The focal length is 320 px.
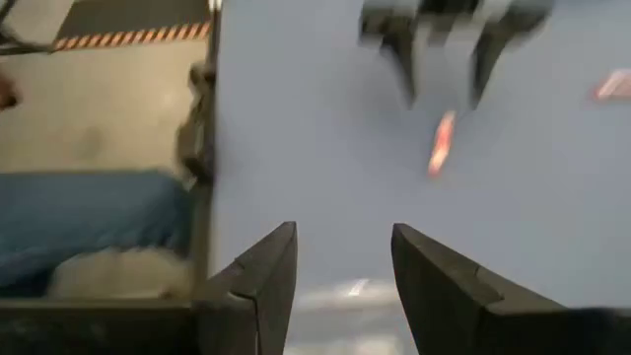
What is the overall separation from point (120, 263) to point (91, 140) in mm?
775

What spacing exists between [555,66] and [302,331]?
458 millimetres

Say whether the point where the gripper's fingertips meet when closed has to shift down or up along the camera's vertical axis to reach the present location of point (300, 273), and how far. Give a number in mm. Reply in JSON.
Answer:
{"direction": "down", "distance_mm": 70}

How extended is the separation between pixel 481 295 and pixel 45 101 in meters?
2.078

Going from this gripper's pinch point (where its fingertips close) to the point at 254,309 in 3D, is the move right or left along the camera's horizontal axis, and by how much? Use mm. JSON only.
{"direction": "left", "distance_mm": 22}

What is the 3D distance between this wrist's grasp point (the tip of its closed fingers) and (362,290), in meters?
0.198

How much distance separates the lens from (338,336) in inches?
10.57

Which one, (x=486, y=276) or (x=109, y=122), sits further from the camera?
(x=109, y=122)

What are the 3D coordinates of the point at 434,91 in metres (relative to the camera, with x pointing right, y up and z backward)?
(0.149, 0.111, -0.407)

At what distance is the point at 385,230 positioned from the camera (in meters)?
0.316

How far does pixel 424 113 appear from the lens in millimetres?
388

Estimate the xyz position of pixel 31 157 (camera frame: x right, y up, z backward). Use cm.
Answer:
(-126.0, 9.3, -139.2)

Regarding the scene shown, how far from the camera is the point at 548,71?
417mm

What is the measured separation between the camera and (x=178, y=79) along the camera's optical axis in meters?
1.604

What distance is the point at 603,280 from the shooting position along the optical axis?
284 millimetres

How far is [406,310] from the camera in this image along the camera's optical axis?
0.092m

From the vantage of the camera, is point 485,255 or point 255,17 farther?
point 255,17

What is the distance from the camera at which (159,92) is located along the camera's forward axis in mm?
1568

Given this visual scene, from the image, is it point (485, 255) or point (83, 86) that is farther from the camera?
point (83, 86)

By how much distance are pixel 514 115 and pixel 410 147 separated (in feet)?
0.452

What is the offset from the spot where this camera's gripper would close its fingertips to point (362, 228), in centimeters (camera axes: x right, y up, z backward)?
(3.4, -3.1, -20.8)

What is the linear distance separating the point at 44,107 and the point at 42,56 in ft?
1.382

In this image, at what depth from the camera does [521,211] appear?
1.050 ft

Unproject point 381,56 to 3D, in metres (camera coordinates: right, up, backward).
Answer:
(0.088, 0.170, -0.444)

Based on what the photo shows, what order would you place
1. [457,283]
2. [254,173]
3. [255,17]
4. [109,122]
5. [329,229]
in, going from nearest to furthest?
[457,283], [329,229], [254,173], [255,17], [109,122]

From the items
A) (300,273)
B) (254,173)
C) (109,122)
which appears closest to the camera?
(300,273)

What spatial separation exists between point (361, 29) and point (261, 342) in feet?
1.090
